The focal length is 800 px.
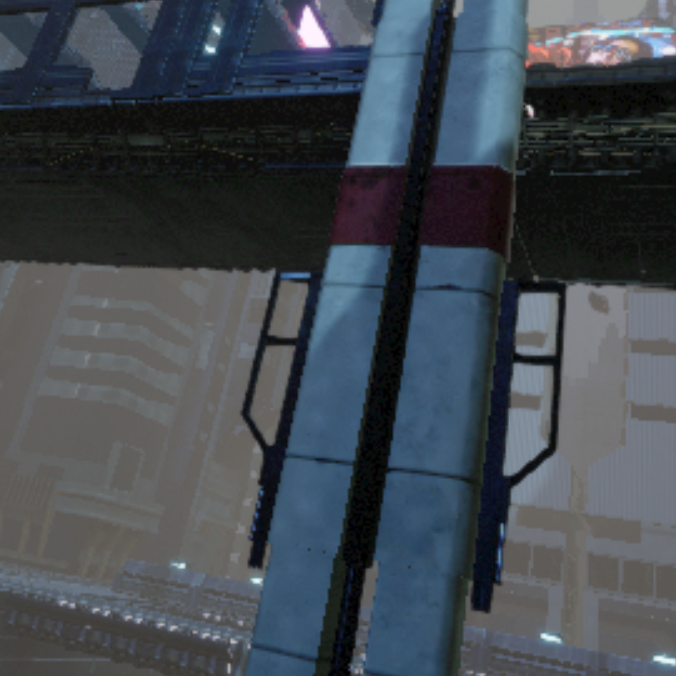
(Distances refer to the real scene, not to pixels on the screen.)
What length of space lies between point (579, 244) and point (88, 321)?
2684 inches

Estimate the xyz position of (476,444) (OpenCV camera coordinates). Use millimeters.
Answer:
(1459, 1035, 8626)

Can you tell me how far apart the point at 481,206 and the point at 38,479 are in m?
67.1

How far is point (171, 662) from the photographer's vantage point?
37.8 metres

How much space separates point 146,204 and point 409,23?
6.62m

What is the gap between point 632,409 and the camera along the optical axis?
239 feet

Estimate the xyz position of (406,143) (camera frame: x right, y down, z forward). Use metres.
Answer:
(0.89, -2.50, 9.94)

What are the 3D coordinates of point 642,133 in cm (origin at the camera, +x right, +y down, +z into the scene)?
(414, -278, 1039)

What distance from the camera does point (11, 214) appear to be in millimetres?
16852

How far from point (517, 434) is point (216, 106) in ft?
220

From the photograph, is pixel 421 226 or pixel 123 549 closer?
pixel 421 226

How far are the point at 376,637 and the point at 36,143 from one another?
10.5 metres

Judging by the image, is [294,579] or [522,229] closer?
[294,579]

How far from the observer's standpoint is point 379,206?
9741 mm

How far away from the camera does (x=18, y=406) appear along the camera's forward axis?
2896 inches

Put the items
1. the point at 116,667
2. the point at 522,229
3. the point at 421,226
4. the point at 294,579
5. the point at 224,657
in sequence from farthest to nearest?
the point at 116,667, the point at 224,657, the point at 522,229, the point at 421,226, the point at 294,579

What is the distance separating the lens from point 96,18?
202 ft

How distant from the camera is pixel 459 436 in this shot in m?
8.55

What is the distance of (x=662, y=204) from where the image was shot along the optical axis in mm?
11391

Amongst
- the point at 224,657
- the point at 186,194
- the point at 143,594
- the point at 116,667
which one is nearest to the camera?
the point at 186,194

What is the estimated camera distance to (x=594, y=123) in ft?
34.7

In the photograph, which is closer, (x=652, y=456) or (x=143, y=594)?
(x=143, y=594)

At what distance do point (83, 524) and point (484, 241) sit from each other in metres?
66.4
